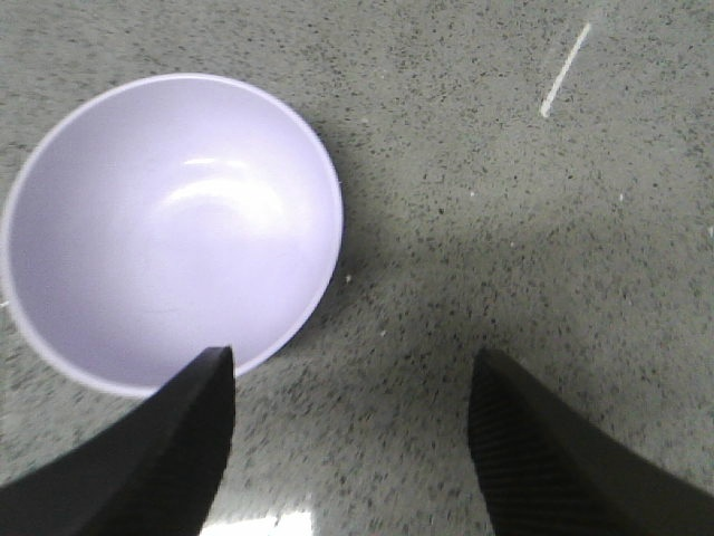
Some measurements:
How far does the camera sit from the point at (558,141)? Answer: 300 mm
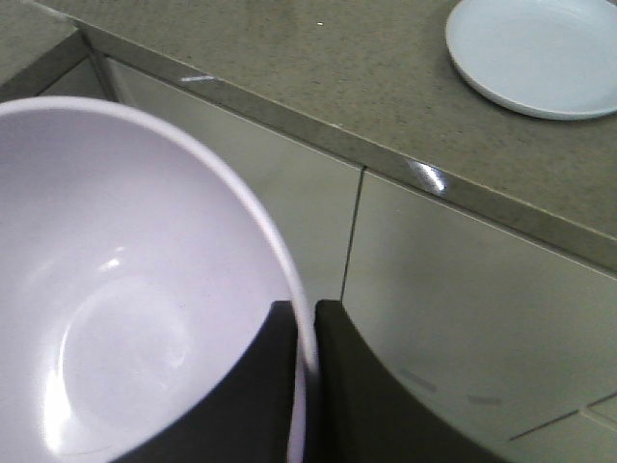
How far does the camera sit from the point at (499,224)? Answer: 477 mm
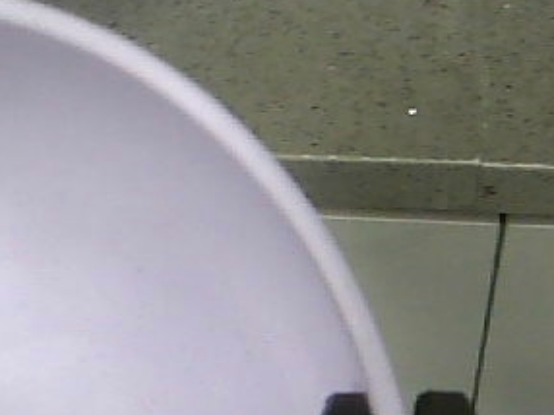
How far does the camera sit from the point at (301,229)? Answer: 127 mm
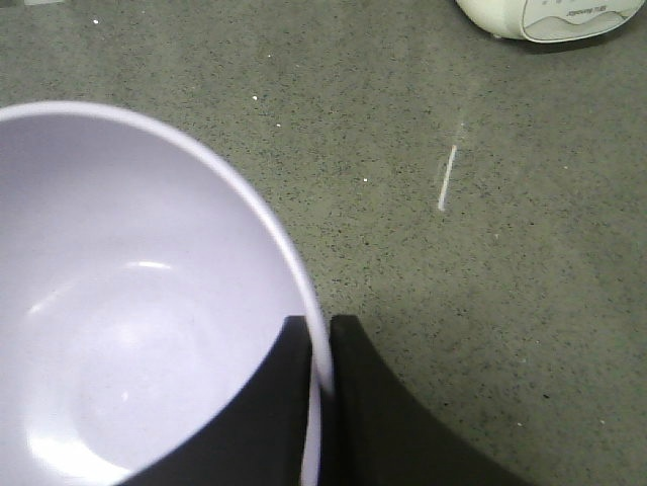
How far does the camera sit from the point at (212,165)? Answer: 132 mm
